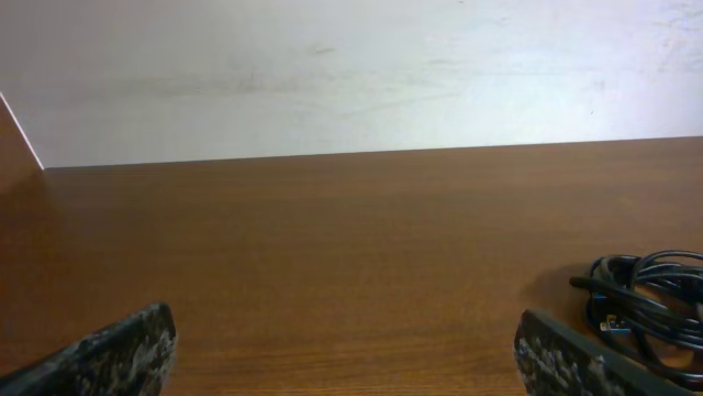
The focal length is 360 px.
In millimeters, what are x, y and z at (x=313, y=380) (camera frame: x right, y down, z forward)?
(-29, 136, 266)

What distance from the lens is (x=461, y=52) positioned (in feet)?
1.795

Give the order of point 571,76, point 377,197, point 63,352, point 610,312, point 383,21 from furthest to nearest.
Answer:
1. point 571,76
2. point 383,21
3. point 377,197
4. point 610,312
5. point 63,352

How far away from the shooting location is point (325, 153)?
0.631 meters

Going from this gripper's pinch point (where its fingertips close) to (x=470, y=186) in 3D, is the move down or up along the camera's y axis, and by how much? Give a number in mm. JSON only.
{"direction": "up", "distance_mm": 51}

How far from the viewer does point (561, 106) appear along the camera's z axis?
589 mm

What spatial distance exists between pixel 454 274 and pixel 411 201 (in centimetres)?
14.5

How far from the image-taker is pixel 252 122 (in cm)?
60.3

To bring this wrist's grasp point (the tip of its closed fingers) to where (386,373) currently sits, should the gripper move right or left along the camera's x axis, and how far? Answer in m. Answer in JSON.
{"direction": "right", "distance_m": 0.026}

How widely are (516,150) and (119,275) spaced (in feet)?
1.974

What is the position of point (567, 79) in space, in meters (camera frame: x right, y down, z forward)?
(0.345, -0.191, 0.568)

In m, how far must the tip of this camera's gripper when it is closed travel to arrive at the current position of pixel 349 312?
0.235

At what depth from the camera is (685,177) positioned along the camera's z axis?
0.499 metres

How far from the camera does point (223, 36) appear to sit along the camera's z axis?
0.537m

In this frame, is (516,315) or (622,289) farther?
(516,315)

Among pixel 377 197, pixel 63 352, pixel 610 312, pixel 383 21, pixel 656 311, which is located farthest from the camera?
pixel 383 21

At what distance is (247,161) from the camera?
0.624m

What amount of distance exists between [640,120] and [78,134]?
0.967m

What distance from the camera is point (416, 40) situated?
21.22 inches

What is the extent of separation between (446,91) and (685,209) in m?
0.349

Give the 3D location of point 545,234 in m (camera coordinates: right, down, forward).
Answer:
(0.220, 0.041, 0.404)

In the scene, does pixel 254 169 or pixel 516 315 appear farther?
pixel 254 169

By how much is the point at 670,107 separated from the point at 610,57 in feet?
0.498

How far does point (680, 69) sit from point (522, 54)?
259mm

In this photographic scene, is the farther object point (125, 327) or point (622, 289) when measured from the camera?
point (622, 289)

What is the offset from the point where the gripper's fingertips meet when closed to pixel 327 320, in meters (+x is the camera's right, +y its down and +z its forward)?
(-0.021, 0.074, 0.219)

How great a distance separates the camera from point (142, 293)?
1.163ft
